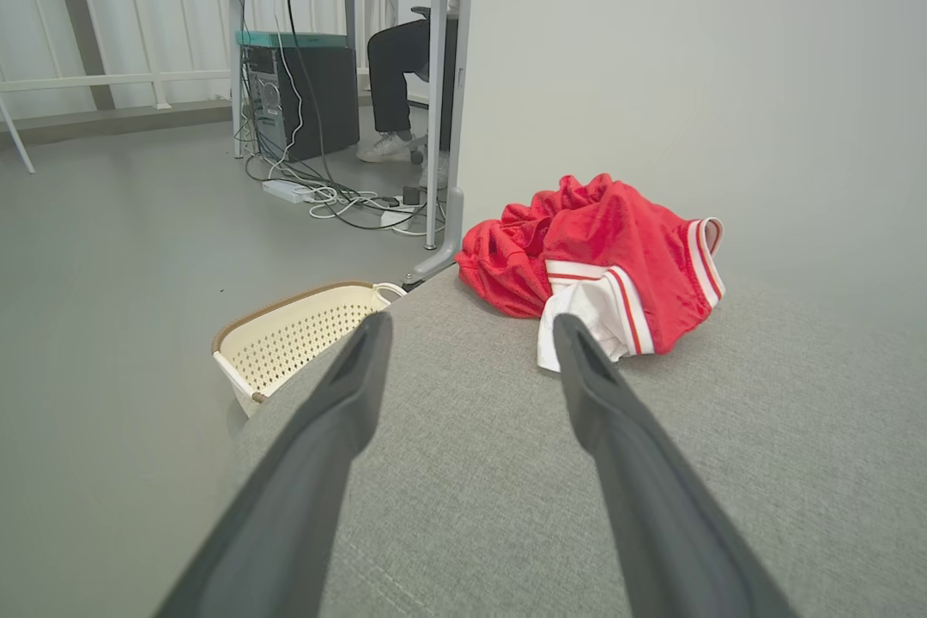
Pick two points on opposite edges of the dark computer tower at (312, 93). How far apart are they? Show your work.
Actual size ~ 47.5 cm
Endpoints: (250, 98), (356, 90)
Size in the image = sqrt((356 - 250)**2 + (98 - 90)**2) = 106 px
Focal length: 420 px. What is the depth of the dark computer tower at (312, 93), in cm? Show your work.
Distance = focal length * actual size / size in the image = 420 * 47.5 / 106 = 188.2 cm
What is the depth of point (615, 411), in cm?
7.3
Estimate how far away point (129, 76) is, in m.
2.028
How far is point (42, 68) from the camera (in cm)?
178.6
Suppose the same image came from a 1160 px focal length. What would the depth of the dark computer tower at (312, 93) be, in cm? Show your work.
Distance = focal length * actual size / size in the image = 1160 * 47.5 / 106 = 519.8 cm
